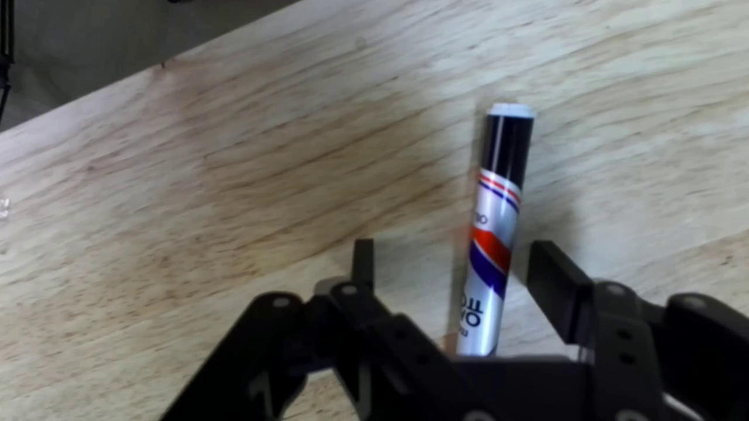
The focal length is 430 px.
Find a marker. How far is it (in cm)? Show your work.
Pixel: (511, 117)
Endpoints: (472, 226), (514, 233)
Span in pixels = √((514 - 472)² + (233 - 226)²) = 43 px
True span ≈ 1.5 cm
Distance from the camera = focal length × true span / span in pixels = 430 × 1.5 / 43 = 15.0 cm
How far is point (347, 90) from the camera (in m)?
0.156
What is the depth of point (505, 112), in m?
0.142
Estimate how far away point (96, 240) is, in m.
0.170
